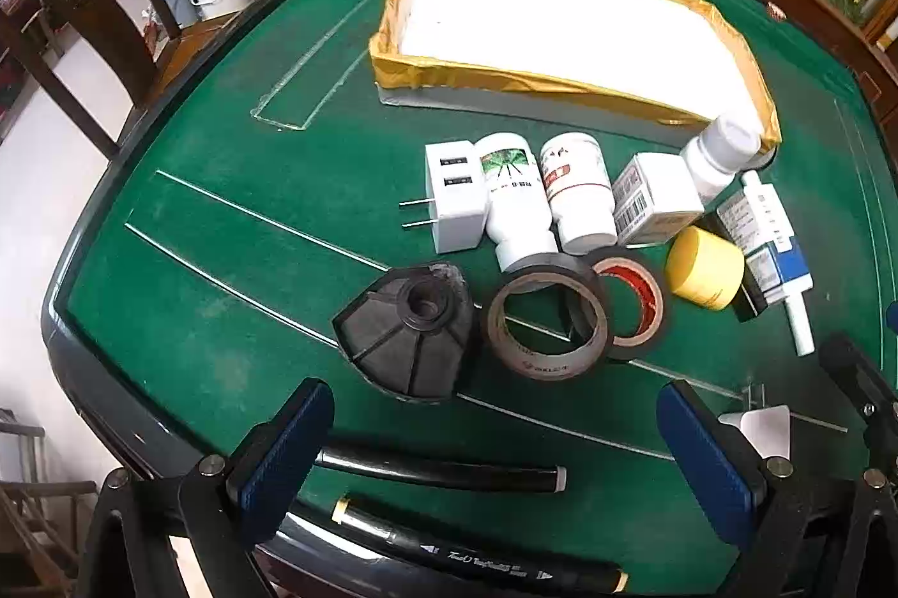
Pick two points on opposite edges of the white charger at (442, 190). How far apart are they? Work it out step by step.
Physical span ≈ 5.1 cm
Endpoints: (436, 144), (450, 251)
Span in the image = √((450 − 436)² + (251 − 144)²) = 108 px
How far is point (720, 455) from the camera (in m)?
0.069
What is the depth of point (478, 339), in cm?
18.4
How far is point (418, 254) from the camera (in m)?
0.203
